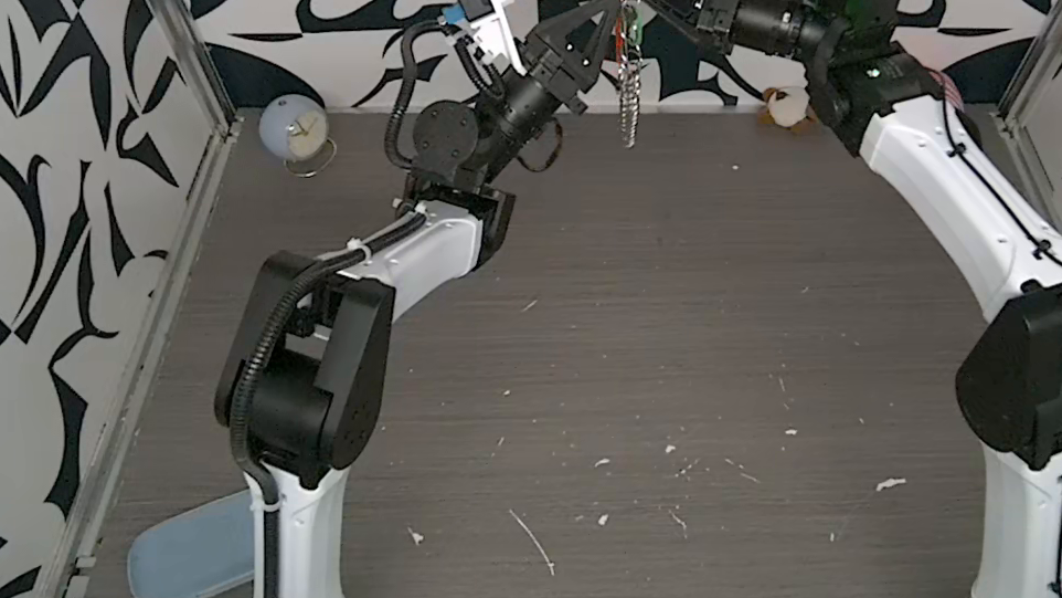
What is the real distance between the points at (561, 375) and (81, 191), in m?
0.588
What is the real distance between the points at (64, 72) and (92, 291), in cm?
25.1
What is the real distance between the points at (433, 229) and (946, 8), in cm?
84.0
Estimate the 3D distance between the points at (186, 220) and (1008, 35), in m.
1.205
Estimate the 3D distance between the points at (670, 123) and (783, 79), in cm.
17.9
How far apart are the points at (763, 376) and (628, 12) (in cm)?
45.9
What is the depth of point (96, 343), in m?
0.971
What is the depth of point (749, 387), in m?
0.965
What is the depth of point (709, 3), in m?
0.727
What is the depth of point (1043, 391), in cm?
54.1
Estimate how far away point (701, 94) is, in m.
1.275
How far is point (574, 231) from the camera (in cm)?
111.3
